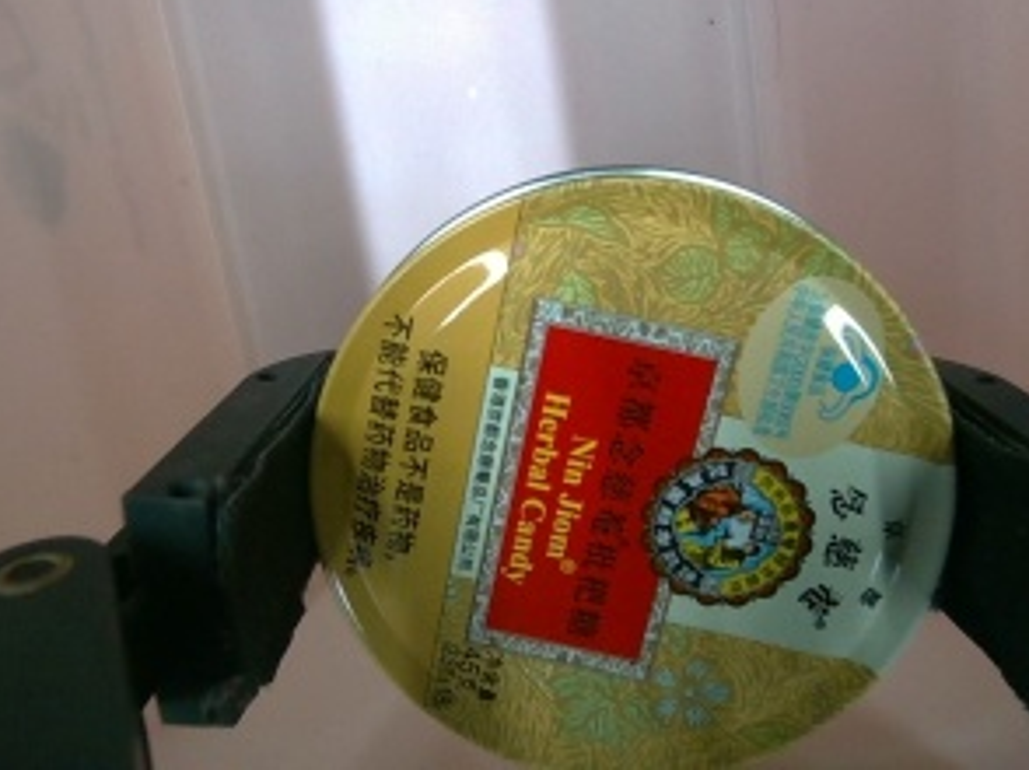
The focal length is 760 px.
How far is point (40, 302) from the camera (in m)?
0.199
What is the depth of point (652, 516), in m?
0.072
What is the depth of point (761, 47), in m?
0.191
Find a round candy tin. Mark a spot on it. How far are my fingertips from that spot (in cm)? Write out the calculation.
Where the fingertips would meet: at (604, 393), depth ~ 11.2 cm
Round candy tin: at (635, 435), depth ~ 7.0 cm
Ahead = object depth - fingertip depth = 7.0 - 11.2 = -4.2 cm
Right of the fingertips ~ -0.1 cm
Down from the fingertips ~ 0.1 cm
Total distance = sqrt(ahead**2 + right**2 + down**2) = sqrt((-4.2)**2 + (-0.1)**2 + 0.1**2) = 4.2 cm
